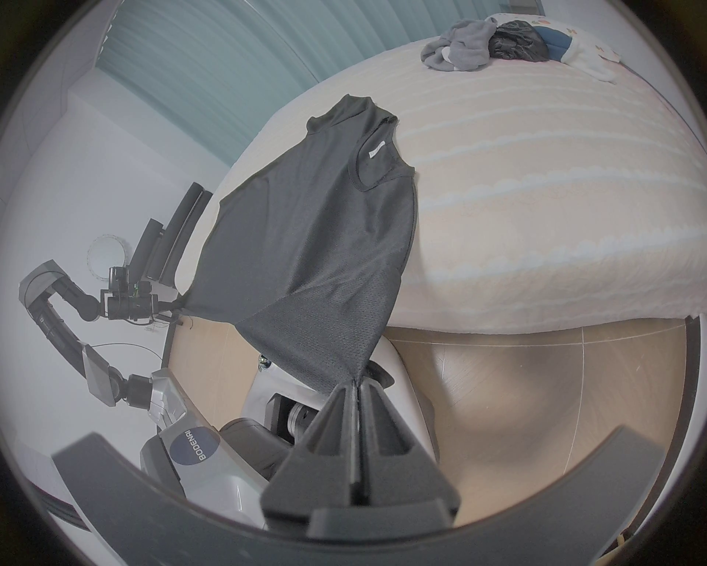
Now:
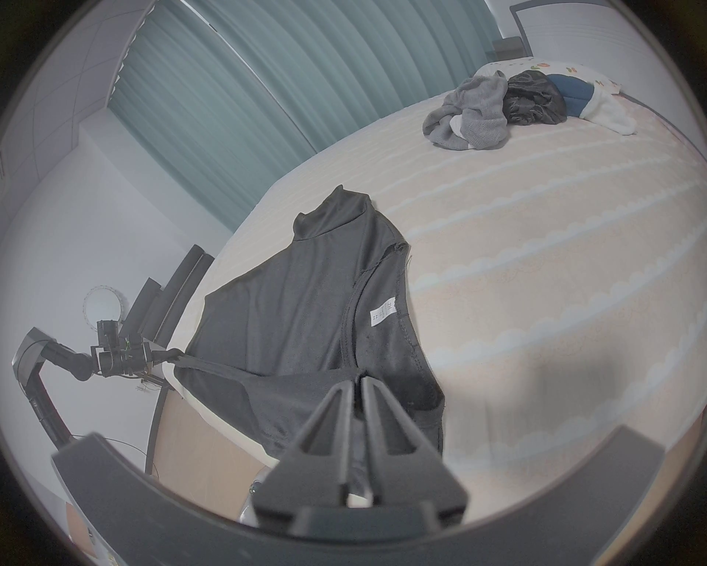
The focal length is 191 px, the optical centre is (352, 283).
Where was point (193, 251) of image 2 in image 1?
[193, 188]
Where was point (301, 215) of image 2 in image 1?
[312, 118]
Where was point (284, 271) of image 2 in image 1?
[300, 154]
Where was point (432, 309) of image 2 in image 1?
[410, 143]
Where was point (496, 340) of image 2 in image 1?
[450, 149]
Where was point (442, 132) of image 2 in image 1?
[434, 58]
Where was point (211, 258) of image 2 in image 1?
[210, 192]
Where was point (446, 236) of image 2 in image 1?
[424, 113]
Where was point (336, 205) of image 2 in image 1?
[343, 108]
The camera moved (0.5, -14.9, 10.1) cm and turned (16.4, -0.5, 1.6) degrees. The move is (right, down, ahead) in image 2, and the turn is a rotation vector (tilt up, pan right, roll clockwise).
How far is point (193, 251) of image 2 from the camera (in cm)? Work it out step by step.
In image 1: (193, 188)
Lens distortion: too large to triangulate
Depth by eye ~ 182.0 cm
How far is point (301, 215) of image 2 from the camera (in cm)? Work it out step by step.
In image 1: (312, 118)
Lens distortion: too large to triangulate
Depth by eye ~ 41.4 cm
